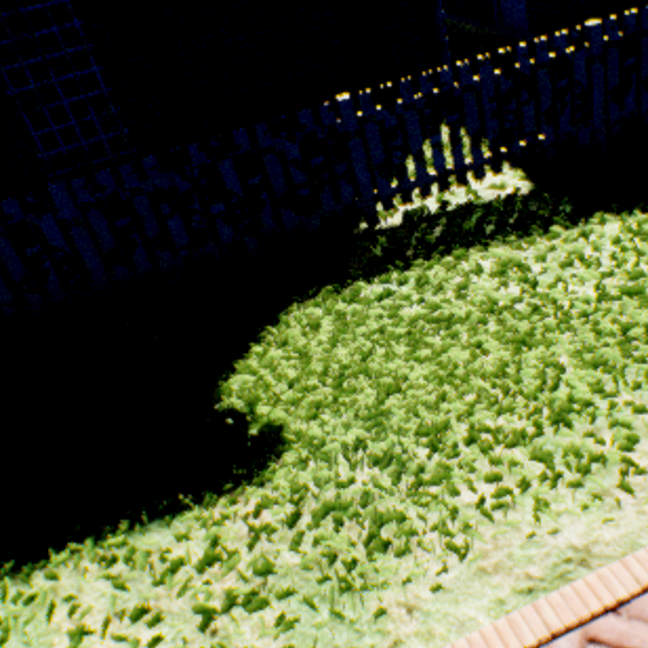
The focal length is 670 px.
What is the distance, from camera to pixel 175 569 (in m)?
3.94

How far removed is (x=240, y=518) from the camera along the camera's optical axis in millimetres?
4142

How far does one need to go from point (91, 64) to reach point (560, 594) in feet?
25.6

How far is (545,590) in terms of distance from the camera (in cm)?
332

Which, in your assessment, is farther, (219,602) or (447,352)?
(447,352)

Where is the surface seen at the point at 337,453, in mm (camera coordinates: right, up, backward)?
(106, -805, -4305)

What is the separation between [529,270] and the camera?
5.58 m

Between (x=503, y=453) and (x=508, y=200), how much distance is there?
3407 millimetres

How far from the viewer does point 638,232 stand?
5.75 metres

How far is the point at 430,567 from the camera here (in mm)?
3587

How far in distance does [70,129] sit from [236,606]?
6797mm

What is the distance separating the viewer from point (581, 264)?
216 inches

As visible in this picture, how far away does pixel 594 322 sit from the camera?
15.7ft

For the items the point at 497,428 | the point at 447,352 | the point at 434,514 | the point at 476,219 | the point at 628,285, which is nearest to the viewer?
the point at 434,514

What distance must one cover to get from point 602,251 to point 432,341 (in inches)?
76.1

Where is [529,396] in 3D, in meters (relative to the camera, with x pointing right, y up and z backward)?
(1.36, -0.47, -4.33)

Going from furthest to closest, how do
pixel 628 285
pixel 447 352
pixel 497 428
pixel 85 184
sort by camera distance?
1. pixel 85 184
2. pixel 628 285
3. pixel 447 352
4. pixel 497 428

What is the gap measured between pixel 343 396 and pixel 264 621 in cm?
149

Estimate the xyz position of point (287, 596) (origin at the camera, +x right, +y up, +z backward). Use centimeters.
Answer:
(-18, -144, -370)

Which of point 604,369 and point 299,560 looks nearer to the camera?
point 299,560

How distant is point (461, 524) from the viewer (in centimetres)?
367

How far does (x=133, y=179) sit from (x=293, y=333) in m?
2.09
